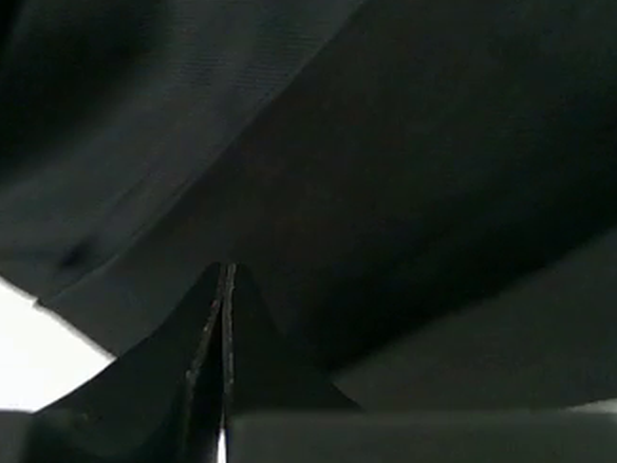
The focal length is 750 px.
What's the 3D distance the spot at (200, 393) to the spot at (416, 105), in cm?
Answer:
9.2 centimetres
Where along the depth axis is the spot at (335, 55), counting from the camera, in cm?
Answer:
15.5 centimetres
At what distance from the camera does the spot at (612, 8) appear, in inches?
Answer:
5.4 inches
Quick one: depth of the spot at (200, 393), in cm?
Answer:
8.5 centimetres
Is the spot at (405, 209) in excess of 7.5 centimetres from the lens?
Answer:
Yes
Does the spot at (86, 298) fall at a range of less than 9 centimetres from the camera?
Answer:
No
